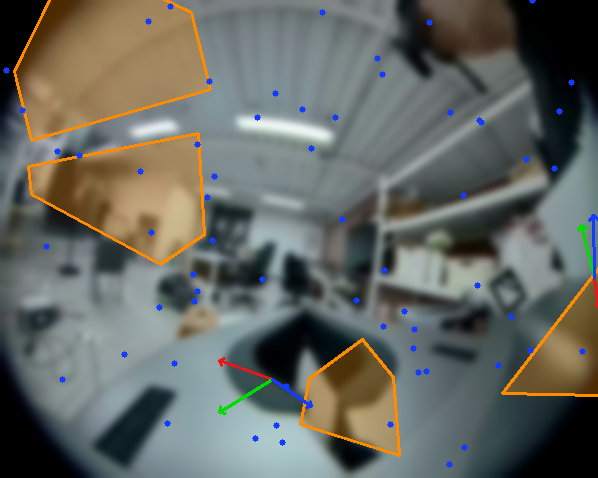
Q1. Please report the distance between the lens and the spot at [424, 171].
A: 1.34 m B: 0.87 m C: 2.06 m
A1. B

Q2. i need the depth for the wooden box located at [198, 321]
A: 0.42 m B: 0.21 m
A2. A

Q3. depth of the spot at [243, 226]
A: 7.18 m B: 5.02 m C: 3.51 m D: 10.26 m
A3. B

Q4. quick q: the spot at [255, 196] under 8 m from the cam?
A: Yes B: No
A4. A

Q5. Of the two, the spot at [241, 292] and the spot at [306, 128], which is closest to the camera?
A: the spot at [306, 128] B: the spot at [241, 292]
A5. A

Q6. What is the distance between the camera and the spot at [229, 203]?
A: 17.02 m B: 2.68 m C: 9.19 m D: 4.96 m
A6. D

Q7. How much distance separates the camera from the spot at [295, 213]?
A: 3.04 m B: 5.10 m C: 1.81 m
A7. B

